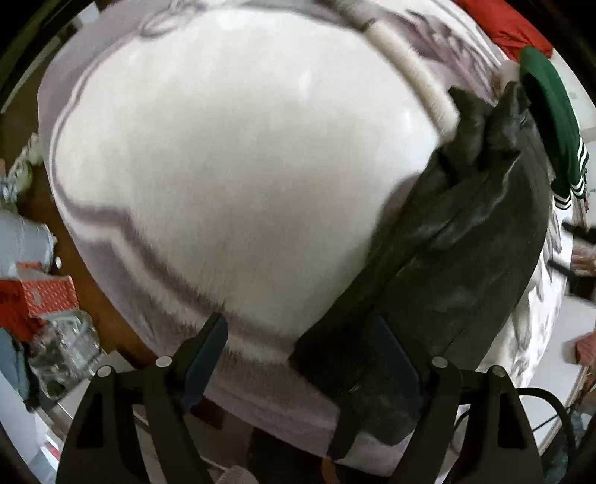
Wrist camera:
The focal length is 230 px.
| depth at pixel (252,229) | 16.9cm |
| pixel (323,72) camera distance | 17.3cm |
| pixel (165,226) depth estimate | 15.6cm |
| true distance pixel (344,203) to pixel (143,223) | 16.5cm |
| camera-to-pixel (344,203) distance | 18.0cm |
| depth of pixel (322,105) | 17.4cm |
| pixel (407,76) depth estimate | 17.5cm |
